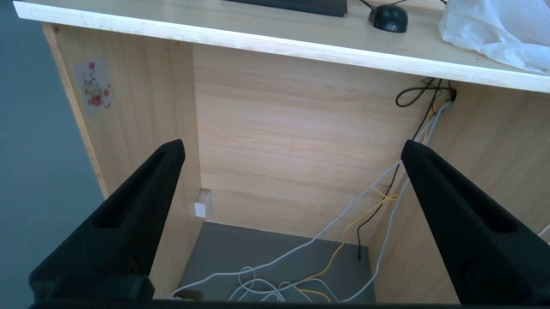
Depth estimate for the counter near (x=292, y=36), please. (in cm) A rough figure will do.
32 cm
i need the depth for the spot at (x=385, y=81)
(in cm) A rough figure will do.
79 cm
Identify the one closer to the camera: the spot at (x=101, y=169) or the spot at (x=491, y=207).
The spot at (x=491, y=207)
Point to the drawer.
I can't find the drawer in this picture.
